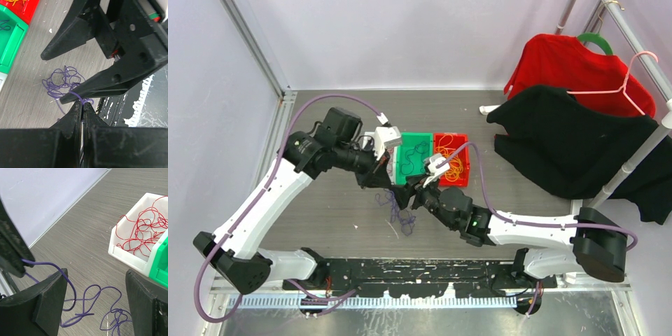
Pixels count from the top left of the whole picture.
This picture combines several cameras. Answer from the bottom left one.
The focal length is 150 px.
Query: distance left right from fingers to the white bin at (x=127, y=243)? Answer in millimetres. Tell me briefly.
Result: That's 83 mm right.
